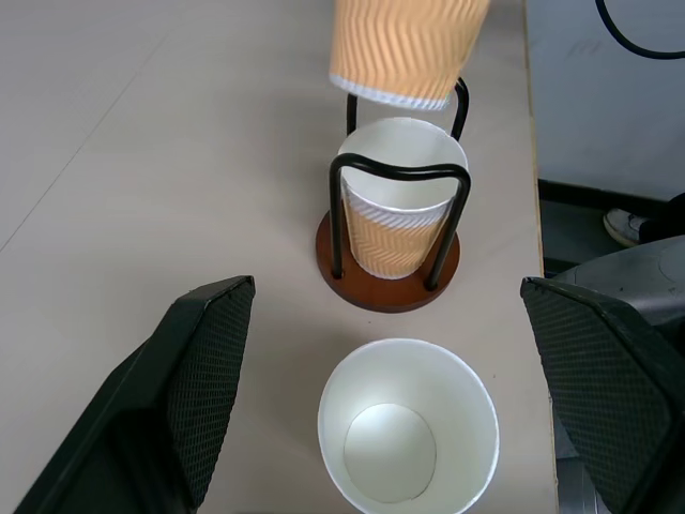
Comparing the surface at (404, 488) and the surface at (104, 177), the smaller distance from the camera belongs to the surface at (404, 488).
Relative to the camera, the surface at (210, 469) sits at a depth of 7.6 centimetres.
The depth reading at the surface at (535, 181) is 35.6 centimetres.
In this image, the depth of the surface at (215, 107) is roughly 40.3 centimetres.
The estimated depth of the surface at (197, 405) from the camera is 7.0 centimetres.
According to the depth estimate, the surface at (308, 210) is 33.7 centimetres from the camera.
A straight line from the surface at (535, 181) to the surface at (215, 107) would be 30.0 centimetres long.
